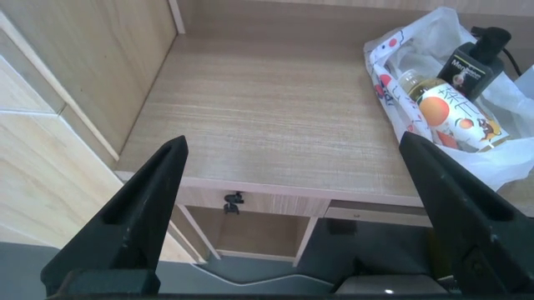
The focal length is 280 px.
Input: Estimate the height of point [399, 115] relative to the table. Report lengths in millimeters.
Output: Its height is 39 millimetres.
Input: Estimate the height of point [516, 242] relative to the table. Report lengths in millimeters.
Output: Its height is 261 millimetres.
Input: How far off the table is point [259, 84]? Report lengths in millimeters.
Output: Its height is 0 millimetres.
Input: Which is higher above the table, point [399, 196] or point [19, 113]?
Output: Point [19, 113] is higher.
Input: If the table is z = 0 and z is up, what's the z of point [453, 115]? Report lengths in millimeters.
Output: Its height is 56 millimetres.
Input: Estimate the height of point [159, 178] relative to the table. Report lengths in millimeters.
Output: It's 246 millimetres up.
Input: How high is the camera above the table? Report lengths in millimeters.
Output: The camera is at 333 millimetres.
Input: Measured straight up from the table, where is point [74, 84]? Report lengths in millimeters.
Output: It's 120 millimetres up.
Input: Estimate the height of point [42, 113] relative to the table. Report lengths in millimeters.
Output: It's 107 millimetres up.
